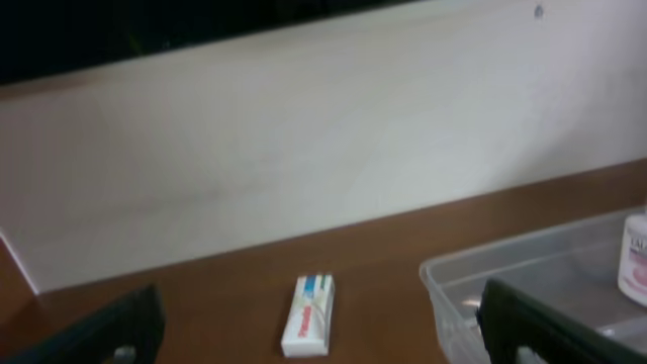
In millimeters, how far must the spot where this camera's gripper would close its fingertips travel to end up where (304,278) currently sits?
403

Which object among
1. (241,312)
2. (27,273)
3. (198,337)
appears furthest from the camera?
(27,273)

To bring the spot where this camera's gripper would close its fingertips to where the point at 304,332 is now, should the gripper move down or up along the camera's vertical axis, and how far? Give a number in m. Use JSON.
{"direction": "down", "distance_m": 0.142}

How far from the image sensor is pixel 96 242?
624 millimetres

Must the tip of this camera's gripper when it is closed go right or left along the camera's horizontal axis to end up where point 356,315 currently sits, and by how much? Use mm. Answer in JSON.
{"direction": "right", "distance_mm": 43}

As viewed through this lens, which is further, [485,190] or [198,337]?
[485,190]

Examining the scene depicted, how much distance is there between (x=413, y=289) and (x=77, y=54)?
0.640 metres

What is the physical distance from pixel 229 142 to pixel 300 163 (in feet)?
0.440

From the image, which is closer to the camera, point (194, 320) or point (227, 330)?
point (227, 330)

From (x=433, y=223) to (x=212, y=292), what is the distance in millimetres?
406

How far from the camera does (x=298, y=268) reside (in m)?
0.558

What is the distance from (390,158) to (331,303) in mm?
309

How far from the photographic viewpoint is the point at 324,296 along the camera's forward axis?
436 millimetres

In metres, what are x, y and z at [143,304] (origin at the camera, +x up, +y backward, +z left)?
(-0.032, -0.085, 0.047)

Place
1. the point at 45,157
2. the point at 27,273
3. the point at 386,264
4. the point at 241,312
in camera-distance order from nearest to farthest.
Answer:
the point at 241,312 → the point at 386,264 → the point at 45,157 → the point at 27,273

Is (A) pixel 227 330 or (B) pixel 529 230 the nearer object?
(A) pixel 227 330

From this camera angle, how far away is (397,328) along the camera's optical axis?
1.310 ft

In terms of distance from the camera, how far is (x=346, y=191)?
2.124 feet

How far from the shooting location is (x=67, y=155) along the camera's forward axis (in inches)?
22.50

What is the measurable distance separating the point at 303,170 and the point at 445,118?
28.7 centimetres

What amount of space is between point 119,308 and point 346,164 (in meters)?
0.564

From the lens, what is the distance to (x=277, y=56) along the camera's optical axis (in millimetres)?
557

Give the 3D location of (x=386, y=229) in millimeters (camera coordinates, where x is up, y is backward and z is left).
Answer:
(-88, -626, -118)

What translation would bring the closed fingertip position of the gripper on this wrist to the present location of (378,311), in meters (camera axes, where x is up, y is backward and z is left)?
(-0.136, -0.335, -0.072)

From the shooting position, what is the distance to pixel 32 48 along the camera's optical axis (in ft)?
1.702

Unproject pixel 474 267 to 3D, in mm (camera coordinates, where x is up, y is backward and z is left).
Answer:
(-93, -357, -164)

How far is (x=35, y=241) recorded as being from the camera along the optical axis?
0.611m
